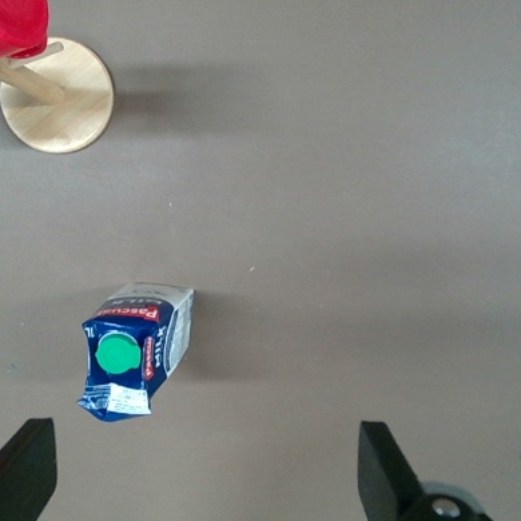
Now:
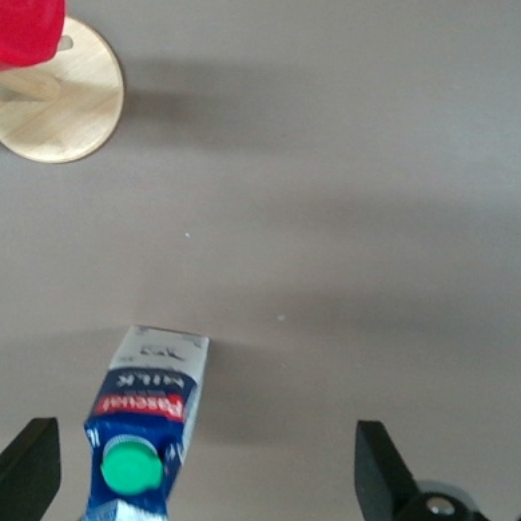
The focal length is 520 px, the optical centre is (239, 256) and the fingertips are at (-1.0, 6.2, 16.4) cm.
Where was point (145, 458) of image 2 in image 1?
[128, 345]
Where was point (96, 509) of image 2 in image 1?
[93, 388]
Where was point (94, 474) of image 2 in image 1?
[90, 359]
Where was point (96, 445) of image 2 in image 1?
[92, 337]
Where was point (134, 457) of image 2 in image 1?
[120, 344]
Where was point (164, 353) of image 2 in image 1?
[151, 291]
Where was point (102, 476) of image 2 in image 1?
[96, 360]
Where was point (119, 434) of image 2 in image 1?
[109, 330]
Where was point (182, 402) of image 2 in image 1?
[158, 312]
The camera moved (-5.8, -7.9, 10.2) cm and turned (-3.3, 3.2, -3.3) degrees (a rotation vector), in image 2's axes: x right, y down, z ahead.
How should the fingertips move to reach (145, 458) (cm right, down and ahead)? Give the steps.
Match in image 1: (128, 345)
Lens distortion: small
Without the rotation = (128, 345) rotated by (3.3, -3.2, 3.3) degrees = (94, 308)
Shift in y = 308 - 458 = -150 px
Pixels from centre = 308 - 256 = 52 px
Depth = (focal length × move down - pixels from centre × move ahead) / shift = (520 × (-7.9) - 52 × 10.2) / (-150) = (-4108 - 530.4) / (-150) = -4638.4 / (-150) = 30.9 cm
Right of the camera = (x - centre x) × depth / focal length = (145 - 239) × 30.9 / 520 = -5.6 cm
Down from the camera = (y - centre y) × depth / focal length = (458 - 256) × 30.9 / 520 = 12.0 cm
Offset = (right, down, depth) - fingertips = (-5.6, 12.0, 30.9) - (-1.0, 6.2, 16.4) = (-4.6, 5.8, 14.5) cm
Between the fingers? no
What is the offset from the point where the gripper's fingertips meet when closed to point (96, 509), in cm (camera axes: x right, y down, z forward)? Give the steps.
Match in image 1: (93, 388)
Lens distortion: small
Without the rotation = (93, 388) rotated by (3.3, -3.2, 3.3) degrees = (57, 349)
Shift in y = 349 - 509 = -160 px
Pixels from centre = 349 - 256 = 93 px
Depth = (focal length × move down - pixels from centre × move ahead) / shift = (520 × (-7.9) - 93 × 10.2) / (-160) = (-4108 - 948.6) / (-160) = -5056.6 / (-160) = 31.6 cm
Right of the camera ≈ -8.8 cm
Down from the camera ≈ 15.5 cm
Offset = (right, down, depth) - fingertips = (-8.8, 15.5, 31.6) - (-1.0, 6.2, 16.4) = (-7.8, 9.3, 15.2) cm
Between the fingers? no
